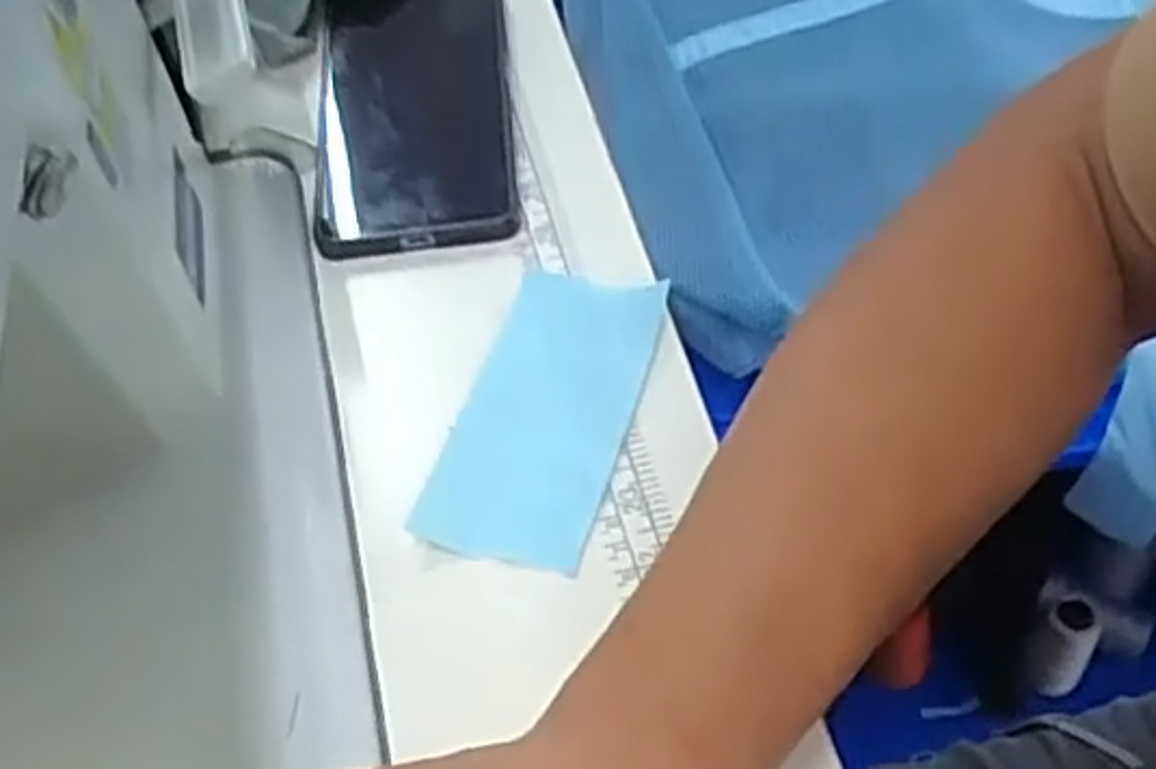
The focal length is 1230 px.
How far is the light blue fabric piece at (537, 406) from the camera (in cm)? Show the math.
Edges: (592, 281), (485, 561)
Actual span ≈ 10.1 cm
Apparent span = sqrt((592 - 485)^2 + (561 - 281)^2) = 300 px
Depth = focal length * actual span / apparent span = 1230 * 10.1 / 300 = 41.4 cm
